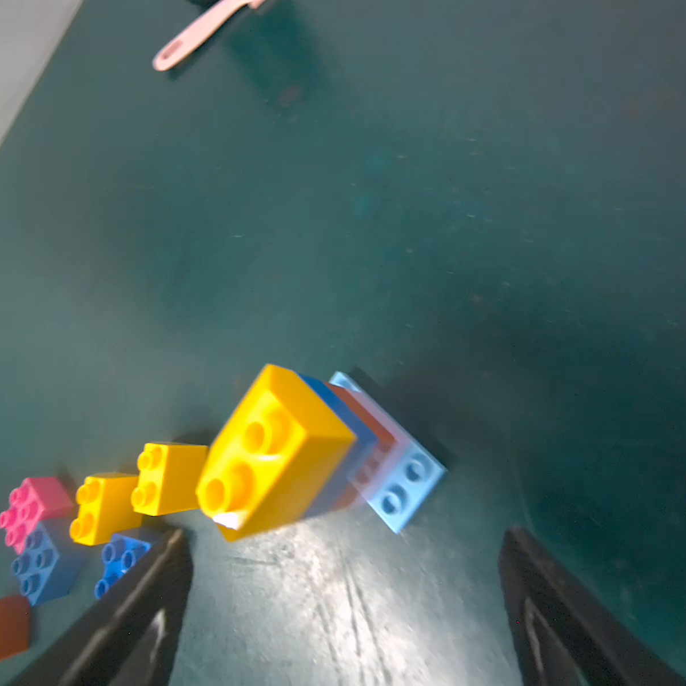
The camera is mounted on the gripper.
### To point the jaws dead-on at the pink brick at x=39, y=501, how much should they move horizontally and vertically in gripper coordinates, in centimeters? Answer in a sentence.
The in-plane displacement from the gripper axis to the pink brick at x=39, y=501 amounts to 18.8 cm left and 10.9 cm down.

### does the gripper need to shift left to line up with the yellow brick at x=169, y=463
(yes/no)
Yes

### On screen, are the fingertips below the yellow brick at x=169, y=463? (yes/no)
Yes.

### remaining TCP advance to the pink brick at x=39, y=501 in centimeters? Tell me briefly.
About 11.2 cm along the axis.

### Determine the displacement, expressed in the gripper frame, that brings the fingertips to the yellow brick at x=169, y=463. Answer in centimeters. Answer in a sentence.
It's 8.7 cm left, 5.7 cm down and 9.0 cm forward in the gripper's frame.

